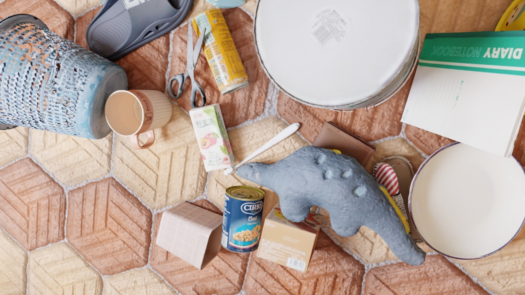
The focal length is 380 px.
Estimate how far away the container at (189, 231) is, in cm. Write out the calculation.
Endpoints: (160, 222), (220, 246)
Physical size ≈ 13.1 cm
Size in the image = √((220 − 160)² + (246 − 222)²) = 65 px
Depth = focal length × physical size / size in the image = 380 × 13.1 / 65 = 76.6 cm
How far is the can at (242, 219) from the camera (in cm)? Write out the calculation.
Endpoints: (245, 185), (239, 252)
Physical size ≈ 12.9 cm
Size in the image = √((245 − 239)² + (252 − 185)²) = 67 px
Depth = focal length × physical size / size in the image = 380 × 12.9 / 67 = 73.2 cm
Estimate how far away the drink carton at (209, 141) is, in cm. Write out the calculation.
Endpoints: (203, 106), (221, 169)
Physical size ≈ 12.5 cm
Size in the image = √((221 − 203)² + (169 − 106)²) = 66 px
Depth = focal length × physical size / size in the image = 380 × 12.5 / 66 = 72.0 cm
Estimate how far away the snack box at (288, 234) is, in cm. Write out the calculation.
Endpoints: (311, 212), (294, 269)
Physical size ≈ 10.9 cm
Size in the image = √((311 − 294)² + (269 − 212)²) = 59 px
Depth = focal length × physical size / size in the image = 380 × 10.9 / 59 = 70.2 cm
